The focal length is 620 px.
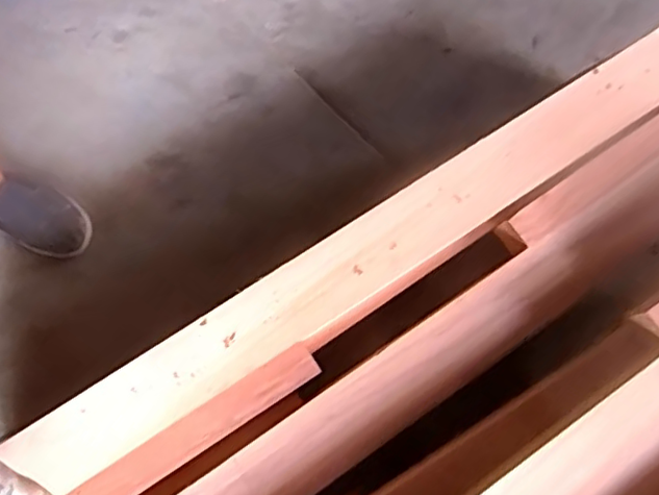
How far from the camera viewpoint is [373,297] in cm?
79.6

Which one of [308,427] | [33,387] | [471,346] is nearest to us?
[308,427]

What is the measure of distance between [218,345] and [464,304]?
1.010 feet

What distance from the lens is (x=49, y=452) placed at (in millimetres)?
652

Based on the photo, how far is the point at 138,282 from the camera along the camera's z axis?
974 mm

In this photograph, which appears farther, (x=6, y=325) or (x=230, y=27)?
(x=230, y=27)

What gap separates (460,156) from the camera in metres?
0.85

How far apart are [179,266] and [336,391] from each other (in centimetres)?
39.2

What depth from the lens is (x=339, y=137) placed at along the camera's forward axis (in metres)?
1.07

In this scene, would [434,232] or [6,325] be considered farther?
[6,325]

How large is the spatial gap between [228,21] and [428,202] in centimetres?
56.4

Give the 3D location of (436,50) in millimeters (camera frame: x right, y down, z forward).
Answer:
(185, -348, 1173)

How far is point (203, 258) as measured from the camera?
1.00 m

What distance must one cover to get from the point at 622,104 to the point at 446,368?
446 millimetres

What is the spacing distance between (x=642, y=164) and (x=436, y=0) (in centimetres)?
50.6

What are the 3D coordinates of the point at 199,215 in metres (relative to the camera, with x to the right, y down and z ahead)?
(-0.221, -0.054, 1.036)

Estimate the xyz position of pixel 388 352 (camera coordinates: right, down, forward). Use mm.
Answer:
(69, 127, 750)

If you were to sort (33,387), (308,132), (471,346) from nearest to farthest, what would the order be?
1. (471,346)
2. (33,387)
3. (308,132)

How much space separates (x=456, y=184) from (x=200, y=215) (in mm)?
428

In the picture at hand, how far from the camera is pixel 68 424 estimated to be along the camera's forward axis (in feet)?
2.20

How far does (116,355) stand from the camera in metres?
0.93

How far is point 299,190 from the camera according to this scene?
3.438 feet

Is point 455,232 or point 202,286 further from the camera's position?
point 202,286
